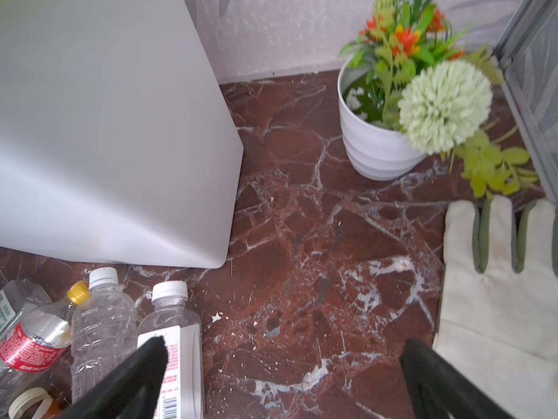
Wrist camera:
[INFO] farther one between the spot at (211, 367) and the spot at (183, 220): the spot at (211, 367)
[INFO] estimated 3D distance, the spot at (217, 394) to the white glove at (522, 310): 0.331 m
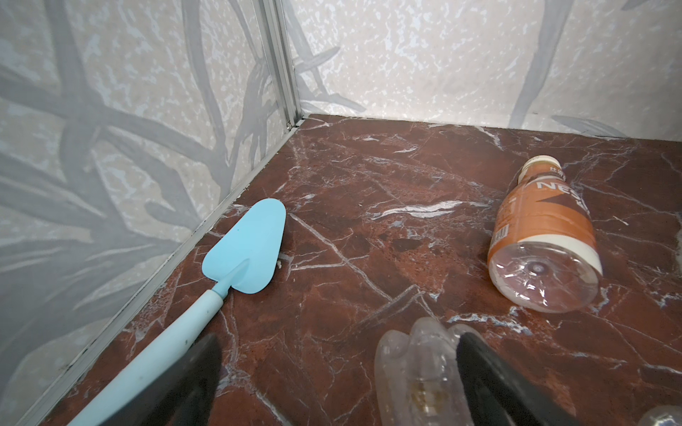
[INFO] farther one between the marble table at (369, 206) and the spot at (492, 299): the marble table at (369, 206)
[INFO] estimated 3D distance, the spot at (73, 200) to the marble table at (369, 206): 0.277 m
